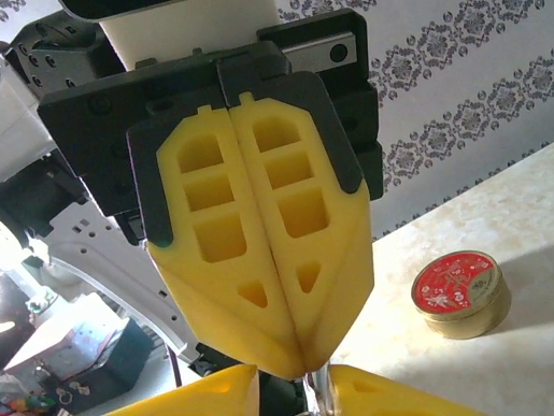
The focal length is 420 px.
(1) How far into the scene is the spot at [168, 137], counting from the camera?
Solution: 10.6 cm
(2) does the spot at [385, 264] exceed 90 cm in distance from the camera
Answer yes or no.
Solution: no
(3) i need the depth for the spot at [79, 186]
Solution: 43.1 cm
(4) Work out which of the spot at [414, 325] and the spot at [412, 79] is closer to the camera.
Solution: the spot at [414, 325]
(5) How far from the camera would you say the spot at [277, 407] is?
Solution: 45.5 cm
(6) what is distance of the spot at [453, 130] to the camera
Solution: 68.3 cm
